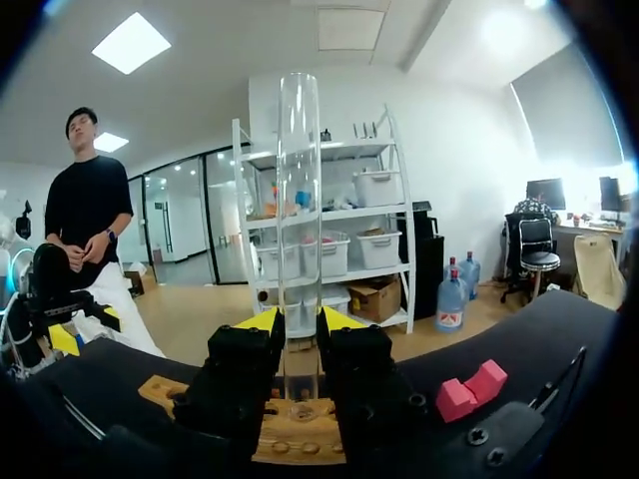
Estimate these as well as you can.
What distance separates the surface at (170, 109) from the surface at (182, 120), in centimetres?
About 35.0 centimetres
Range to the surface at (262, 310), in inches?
About 55.2 inches
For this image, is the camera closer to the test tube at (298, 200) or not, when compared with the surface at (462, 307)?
Yes
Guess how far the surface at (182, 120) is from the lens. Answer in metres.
About 2.544 metres
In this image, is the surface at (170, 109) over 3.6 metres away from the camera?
No
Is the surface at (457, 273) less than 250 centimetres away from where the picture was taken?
Yes
